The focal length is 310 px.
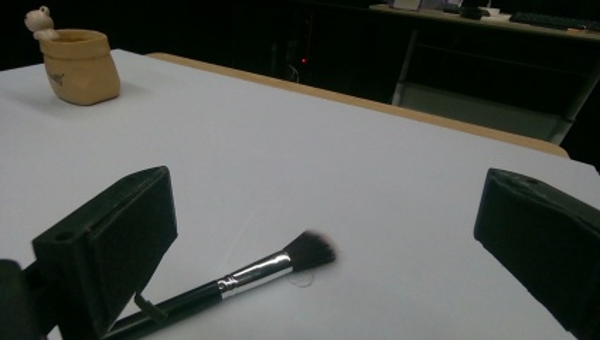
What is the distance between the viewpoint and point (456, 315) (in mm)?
180

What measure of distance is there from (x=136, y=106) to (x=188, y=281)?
0.297m

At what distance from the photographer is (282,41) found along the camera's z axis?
191.2cm

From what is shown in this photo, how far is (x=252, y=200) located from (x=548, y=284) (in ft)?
0.693

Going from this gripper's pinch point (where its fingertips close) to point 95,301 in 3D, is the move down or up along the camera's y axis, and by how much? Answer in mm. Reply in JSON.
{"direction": "down", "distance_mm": 18}

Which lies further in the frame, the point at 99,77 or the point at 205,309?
the point at 99,77

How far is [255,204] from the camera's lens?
252mm

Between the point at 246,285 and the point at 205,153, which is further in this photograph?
the point at 205,153

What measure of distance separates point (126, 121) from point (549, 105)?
1672 mm

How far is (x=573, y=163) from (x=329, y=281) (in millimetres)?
337

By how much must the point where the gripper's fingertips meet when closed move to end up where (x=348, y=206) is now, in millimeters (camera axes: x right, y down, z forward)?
(32, 24, 145)

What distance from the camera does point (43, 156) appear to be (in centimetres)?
29.1

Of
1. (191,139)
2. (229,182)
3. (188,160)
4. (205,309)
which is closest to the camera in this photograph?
(205,309)

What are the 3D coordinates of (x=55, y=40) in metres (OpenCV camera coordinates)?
(-0.300, -0.159, 0.376)

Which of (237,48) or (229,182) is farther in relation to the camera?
(237,48)

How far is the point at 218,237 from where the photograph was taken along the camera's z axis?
219mm

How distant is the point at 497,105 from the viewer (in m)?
1.454

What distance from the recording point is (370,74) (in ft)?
5.469

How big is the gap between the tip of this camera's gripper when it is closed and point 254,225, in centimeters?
13.2

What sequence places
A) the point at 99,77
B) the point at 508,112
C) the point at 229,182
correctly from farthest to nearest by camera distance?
the point at 508,112 > the point at 99,77 > the point at 229,182

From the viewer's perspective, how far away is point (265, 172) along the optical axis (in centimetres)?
29.3

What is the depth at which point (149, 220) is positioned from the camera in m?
0.074

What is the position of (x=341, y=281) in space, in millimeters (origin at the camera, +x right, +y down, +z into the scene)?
(27, 71, 195)

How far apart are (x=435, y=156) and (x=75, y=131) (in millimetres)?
395

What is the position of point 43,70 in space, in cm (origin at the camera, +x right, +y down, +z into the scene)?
(-40.8, -15.8, 48.6)

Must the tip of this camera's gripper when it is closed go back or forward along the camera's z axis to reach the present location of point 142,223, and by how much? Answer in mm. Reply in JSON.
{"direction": "back", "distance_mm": 41}

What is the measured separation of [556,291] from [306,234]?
15.1cm
